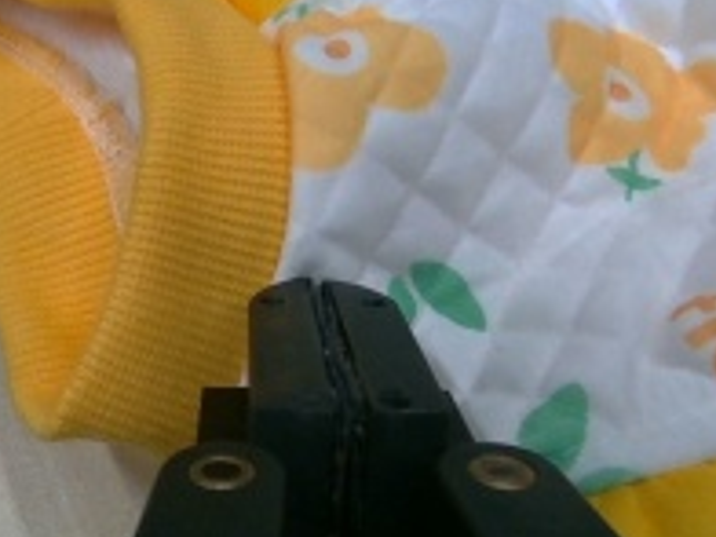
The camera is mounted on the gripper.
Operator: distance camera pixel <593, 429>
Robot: It's about 10.0cm away.
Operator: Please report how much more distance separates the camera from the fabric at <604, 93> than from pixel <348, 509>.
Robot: Something like 3.8cm.
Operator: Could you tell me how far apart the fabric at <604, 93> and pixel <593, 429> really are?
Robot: 4.5cm
